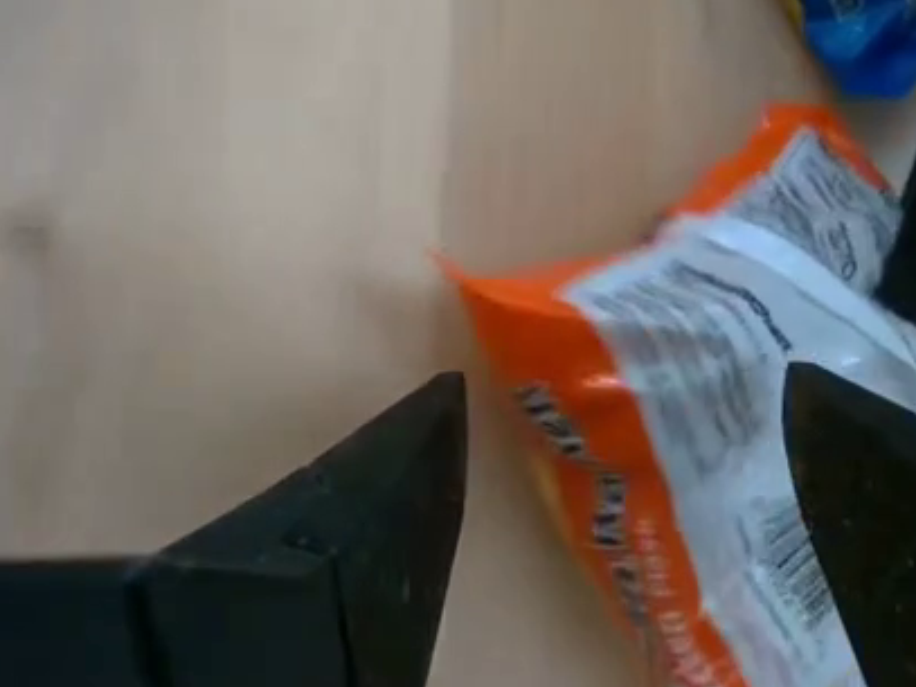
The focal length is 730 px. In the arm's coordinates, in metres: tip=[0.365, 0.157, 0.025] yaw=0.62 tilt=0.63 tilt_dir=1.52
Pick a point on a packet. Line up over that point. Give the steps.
Packet: pixel (710, 424)
Spot straight below the gripper: (593, 406)
Offset right in the image ≈ 0.022 m
Offset up in the image ≈ -0.003 m
Image right, in the arm's axes = (cos(yaw), sin(yaw)) = (cos(0.62), sin(0.62)) = (0.814, 0.581)
Image up, in the arm's axes = (-sin(yaw), cos(yaw)) = (-0.581, 0.814)
Move = offset right × image right + offset up × image up = 0.022 × (0.814, 0.581) + (-0.003) × (-0.581, 0.814) = (0.020, 0.010) m
New position = tip + move = (0.365, 0.157) + (0.020, 0.010) = (0.385, 0.167) m
Length of the move = √(0.020² + 0.010²) = 0.022 m
Lined up before moving (within 0.02 m)? 0.022 ≥ 0.02, so no
